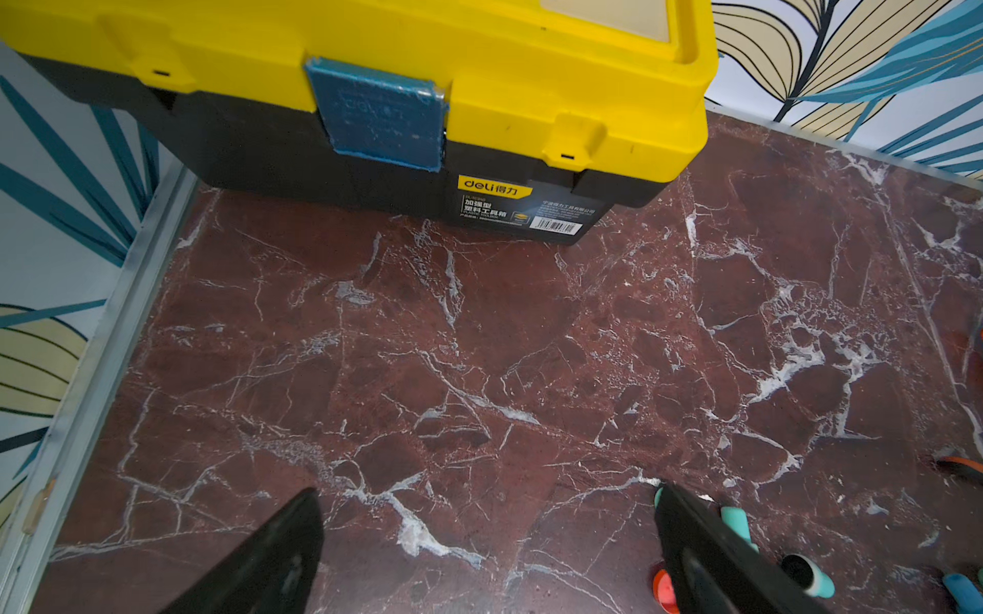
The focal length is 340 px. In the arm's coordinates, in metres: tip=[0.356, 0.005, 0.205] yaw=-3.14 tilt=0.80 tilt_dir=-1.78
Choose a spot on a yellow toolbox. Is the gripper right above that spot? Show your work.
Yellow toolbox: at (479, 81)
Spot straight below the gripper: (439, 450)
Error right in the picture ≈ -0.001 m
Error up in the picture ≈ 0.169 m
Picture right, in the arm's axes = (cos(yaw), sin(yaw)) = (cos(-3.14), sin(-3.14)) = (-1.000, -0.002)
Picture up, in the arm's axes = (-sin(yaw), cos(yaw)) = (0.002, -1.000)
Move = error right × picture right + error up × picture up = -0.001 × (-1.000, -0.002) + 0.169 × (0.002, -1.000) = (0.001, -0.169) m
Target = tip + move = (0.356, 0.005) + (0.001, -0.169) = (0.357, -0.164) m
Length of the move = √(0.001² + (-0.169)²) = 0.169 m
Lined up (within 0.02 m)? 0.169 ≥ 0.02, so no
